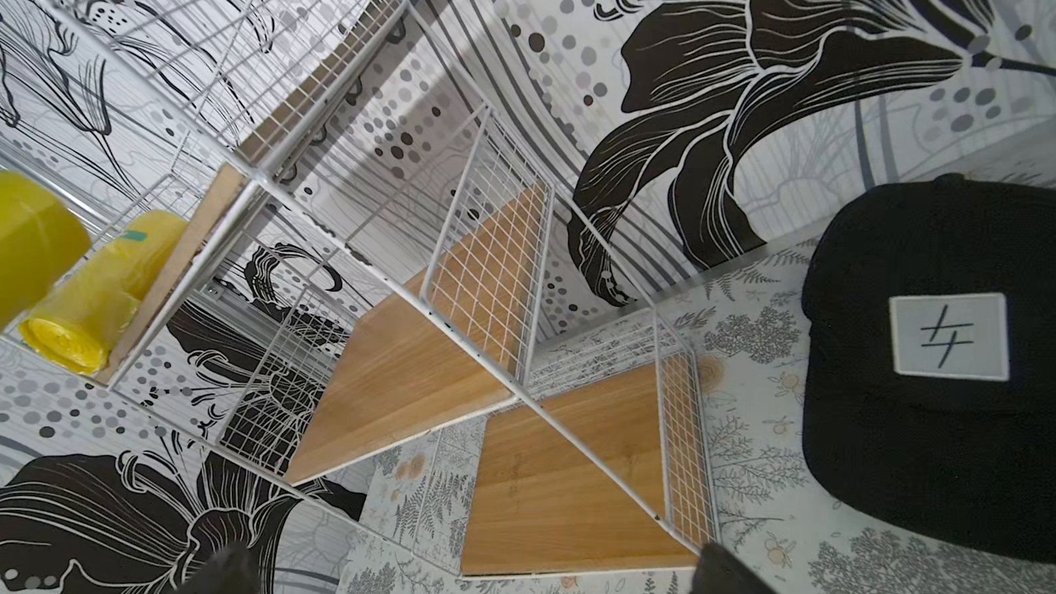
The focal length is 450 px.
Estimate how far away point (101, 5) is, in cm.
46.5
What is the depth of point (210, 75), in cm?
49.9
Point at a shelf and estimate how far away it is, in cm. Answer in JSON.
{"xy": [414, 354], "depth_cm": 35.1}
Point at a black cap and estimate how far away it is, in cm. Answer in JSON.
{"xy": [948, 362], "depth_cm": 27.4}
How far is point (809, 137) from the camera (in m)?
0.420
